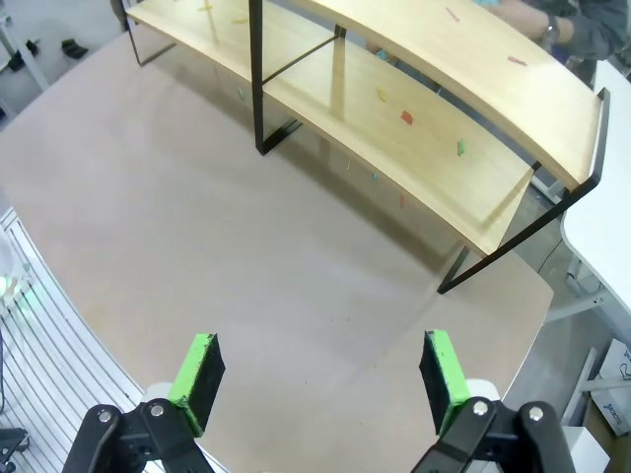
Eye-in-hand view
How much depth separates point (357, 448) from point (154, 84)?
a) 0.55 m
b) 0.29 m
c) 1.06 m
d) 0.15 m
d
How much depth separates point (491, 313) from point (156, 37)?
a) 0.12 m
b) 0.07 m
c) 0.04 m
a
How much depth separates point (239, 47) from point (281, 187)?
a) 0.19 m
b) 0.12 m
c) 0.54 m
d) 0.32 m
b
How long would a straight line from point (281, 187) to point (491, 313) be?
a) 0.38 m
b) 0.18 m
a
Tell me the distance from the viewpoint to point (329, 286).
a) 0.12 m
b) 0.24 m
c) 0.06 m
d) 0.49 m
d
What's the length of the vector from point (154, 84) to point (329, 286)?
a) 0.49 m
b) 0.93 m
a
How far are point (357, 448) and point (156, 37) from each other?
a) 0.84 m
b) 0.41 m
a
